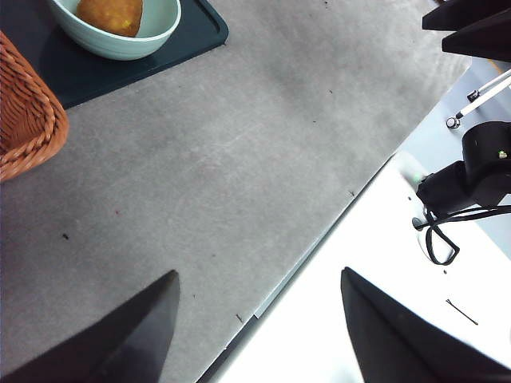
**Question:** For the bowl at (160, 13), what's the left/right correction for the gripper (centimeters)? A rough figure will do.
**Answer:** It's 11 centimeters to the left.

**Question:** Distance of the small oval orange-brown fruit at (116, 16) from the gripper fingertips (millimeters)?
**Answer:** The gap is 317 millimeters.

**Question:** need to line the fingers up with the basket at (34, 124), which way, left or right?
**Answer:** Left, I think.

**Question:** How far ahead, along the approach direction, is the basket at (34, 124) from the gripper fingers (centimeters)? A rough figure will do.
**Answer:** 15 centimeters from the fingertips.

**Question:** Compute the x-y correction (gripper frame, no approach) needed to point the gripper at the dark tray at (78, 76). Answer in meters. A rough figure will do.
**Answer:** The alignment correction needed for the dark tray at (78, 76) in the gripper frame is 0.17 meters to the left and 0.05 meters up.

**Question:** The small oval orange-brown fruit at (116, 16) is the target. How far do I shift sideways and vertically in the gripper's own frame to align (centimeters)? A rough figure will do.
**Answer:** The gripper should go 14 centimeters to the left and 11 centimeters up.

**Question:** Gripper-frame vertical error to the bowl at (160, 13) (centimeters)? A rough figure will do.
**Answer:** For the arm to point straight at the bowl at (160, 13), its up/down shift in the end effector's frame is 11 centimeters up.

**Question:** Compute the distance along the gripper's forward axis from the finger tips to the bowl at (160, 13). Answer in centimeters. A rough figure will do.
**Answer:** 31 centimeters or so.

